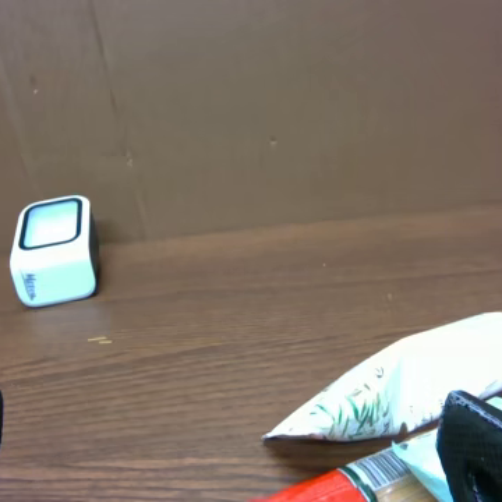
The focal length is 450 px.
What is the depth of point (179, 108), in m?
0.571
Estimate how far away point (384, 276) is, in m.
0.469
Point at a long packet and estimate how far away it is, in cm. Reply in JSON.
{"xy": [474, 356], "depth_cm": 29.4}
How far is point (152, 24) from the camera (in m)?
0.531
